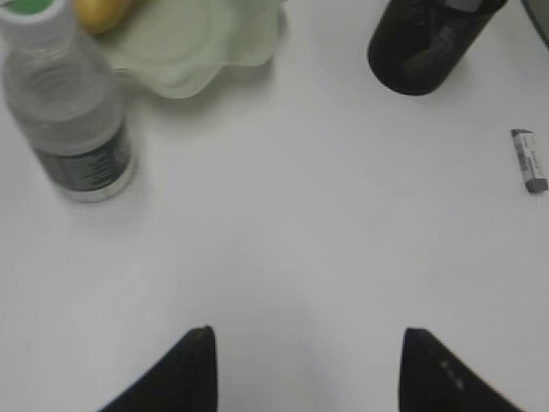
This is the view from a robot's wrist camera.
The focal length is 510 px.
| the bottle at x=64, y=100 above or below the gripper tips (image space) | Above. |
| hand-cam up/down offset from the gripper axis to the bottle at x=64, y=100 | 1.6 inches up. |
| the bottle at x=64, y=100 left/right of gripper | Left. |
